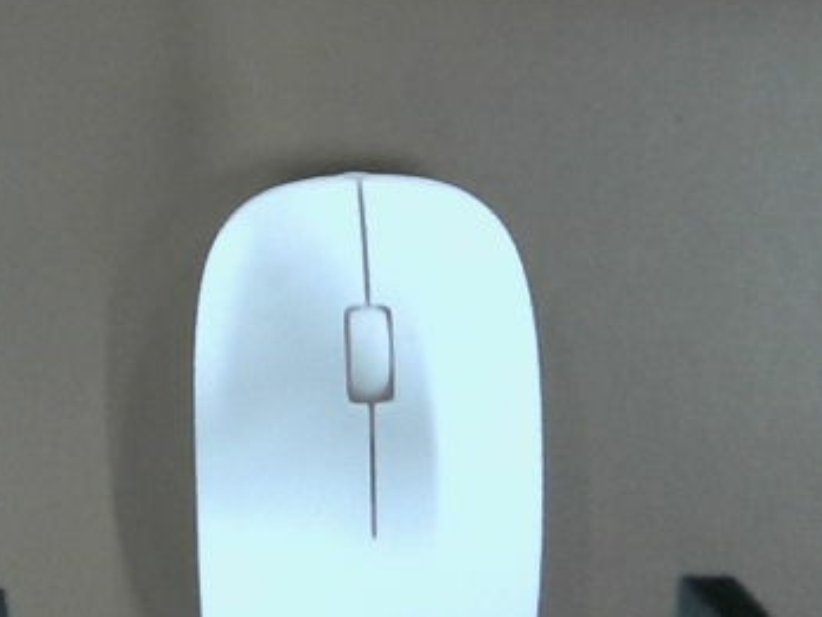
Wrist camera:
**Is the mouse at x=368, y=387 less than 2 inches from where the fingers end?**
yep

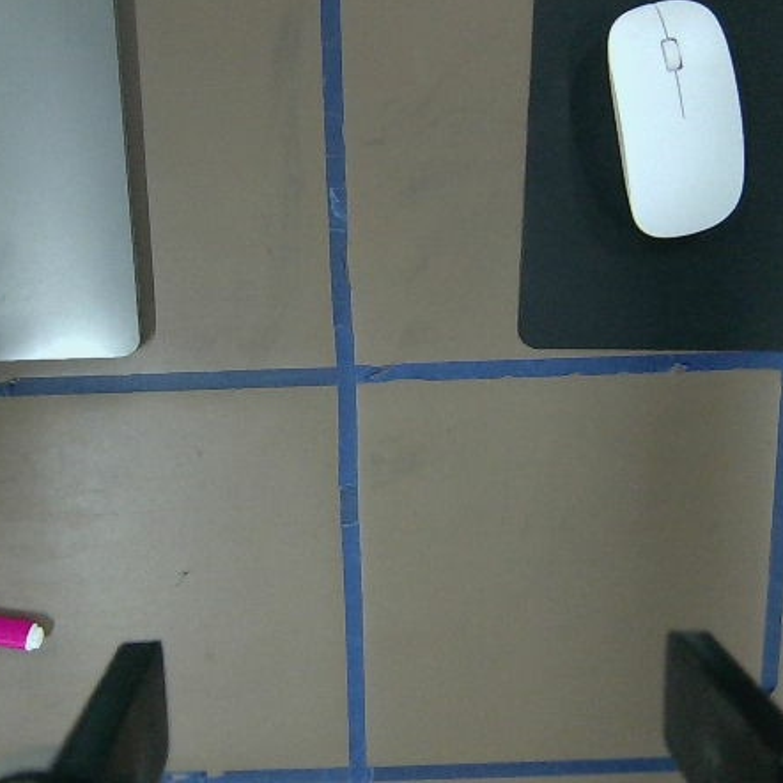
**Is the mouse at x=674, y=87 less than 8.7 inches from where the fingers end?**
nope

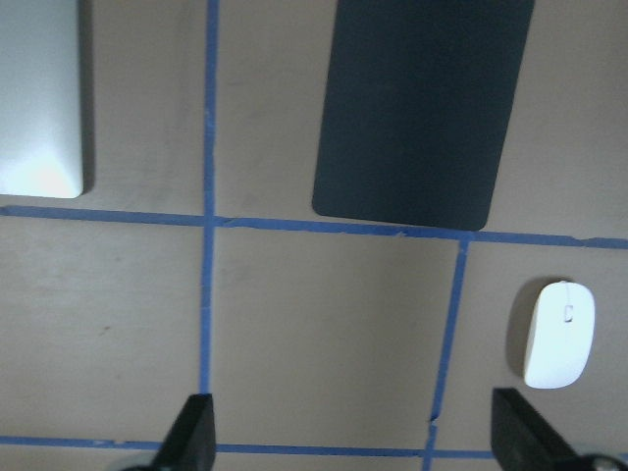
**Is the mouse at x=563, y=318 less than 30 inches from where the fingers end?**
yep

